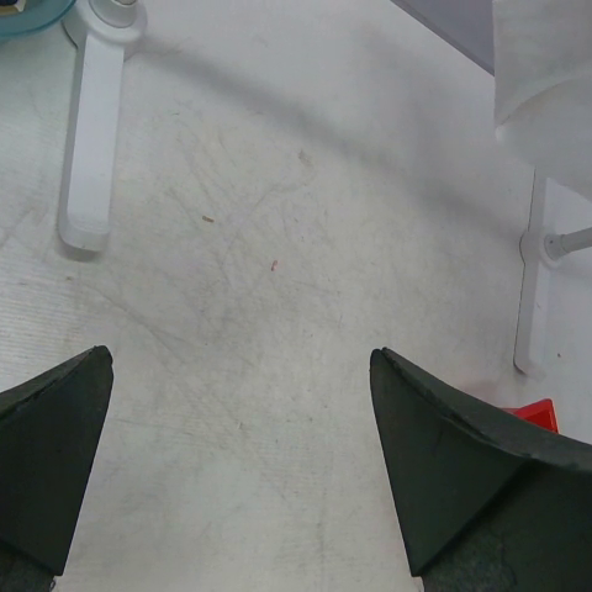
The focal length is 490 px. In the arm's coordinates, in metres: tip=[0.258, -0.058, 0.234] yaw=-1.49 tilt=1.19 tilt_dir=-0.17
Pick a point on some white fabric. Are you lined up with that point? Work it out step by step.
White fabric: pixel (576, 86)
Going straight down, the gripper lands at: (84, 386)
Offset right in the picture ≈ 0.265 m
Offset up in the picture ≈ 0.207 m
Picture right, in the arm's axes = (cos(yaw), sin(yaw)) = (cos(-1.49), sin(-1.49)) = (0.081, -0.997)
Picture up, in the arm's axes = (-sin(yaw), cos(yaw)) = (0.997, 0.081)
Move = offset right × picture right + offset up × picture up = 0.265 × (0.081, -0.997) + 0.207 × (0.997, 0.081) = (0.228, -0.247) m
Goal = tip + move = (0.258, -0.058) + (0.228, -0.247) = (0.486, -0.305) m
Distance to move = √(0.228² + (-0.247)²) = 0.336 m
Lined up (within 0.02 m)? 0.336 ≥ 0.02, so no
